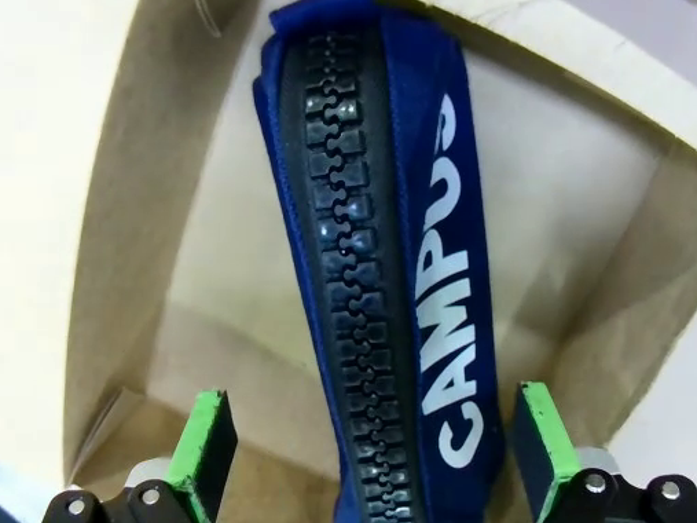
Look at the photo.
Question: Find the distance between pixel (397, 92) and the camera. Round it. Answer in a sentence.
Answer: Pixel (397, 92) is at a depth of 12 cm.

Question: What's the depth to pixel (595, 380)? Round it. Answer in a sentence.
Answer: Pixel (595, 380) has a depth from the camera of 17 cm.

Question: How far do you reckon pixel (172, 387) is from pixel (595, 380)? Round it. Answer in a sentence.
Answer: Between pixel (172, 387) and pixel (595, 380), the distance is 21 cm.

